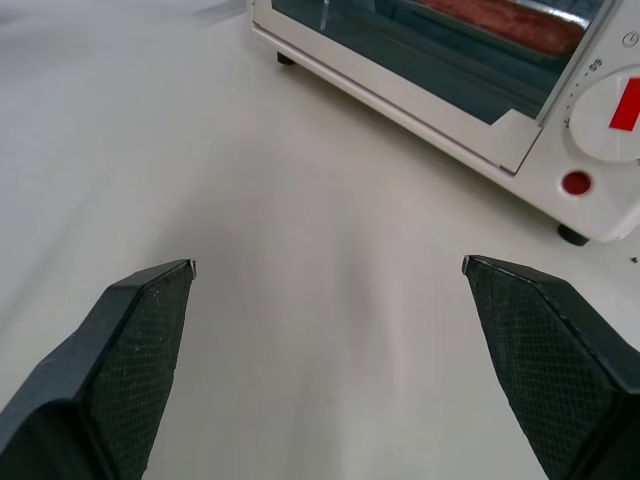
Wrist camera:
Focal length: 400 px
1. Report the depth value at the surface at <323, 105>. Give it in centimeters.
It's roughly 32.4 cm from the lens.
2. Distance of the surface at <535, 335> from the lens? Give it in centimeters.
Maybe 7.2 cm.
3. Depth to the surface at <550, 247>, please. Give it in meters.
0.228 m from the camera.
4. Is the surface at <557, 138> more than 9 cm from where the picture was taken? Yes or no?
yes
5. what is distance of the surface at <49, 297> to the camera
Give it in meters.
I'd estimate 0.167 m.
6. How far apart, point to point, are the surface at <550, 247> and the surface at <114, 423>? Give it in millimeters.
~238 mm
